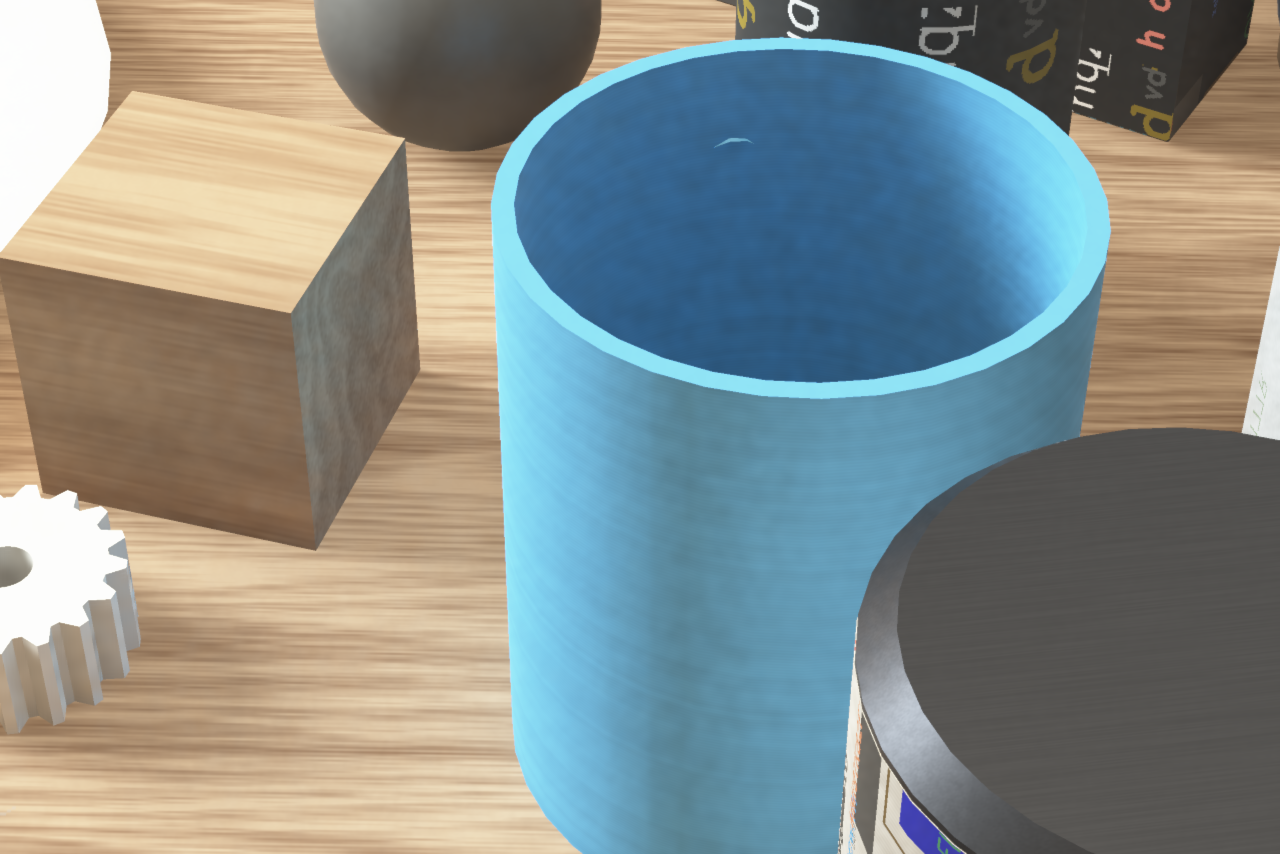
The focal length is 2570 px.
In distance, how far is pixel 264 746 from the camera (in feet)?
1.304

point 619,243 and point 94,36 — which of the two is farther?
point 94,36

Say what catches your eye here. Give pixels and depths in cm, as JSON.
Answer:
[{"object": "block", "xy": [216, 316], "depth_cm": 40.4}]

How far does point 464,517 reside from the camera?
43.8 centimetres

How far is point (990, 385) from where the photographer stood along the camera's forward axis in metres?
0.315

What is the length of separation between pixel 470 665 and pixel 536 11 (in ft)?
0.457

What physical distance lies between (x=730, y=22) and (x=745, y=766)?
0.248 metres

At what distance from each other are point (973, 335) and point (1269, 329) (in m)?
0.055

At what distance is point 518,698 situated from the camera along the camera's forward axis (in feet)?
1.260

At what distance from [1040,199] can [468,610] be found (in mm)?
122

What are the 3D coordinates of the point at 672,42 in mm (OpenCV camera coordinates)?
(7, -83, 553)

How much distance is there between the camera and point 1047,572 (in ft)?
0.880

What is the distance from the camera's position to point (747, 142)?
1.240 ft

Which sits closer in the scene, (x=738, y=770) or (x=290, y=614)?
(x=738, y=770)

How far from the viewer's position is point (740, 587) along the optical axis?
0.330m

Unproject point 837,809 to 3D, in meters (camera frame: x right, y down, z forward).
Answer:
(0.027, 0.053, 0.357)

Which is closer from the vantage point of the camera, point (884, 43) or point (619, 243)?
point (619, 243)

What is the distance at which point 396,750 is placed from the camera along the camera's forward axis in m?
0.397
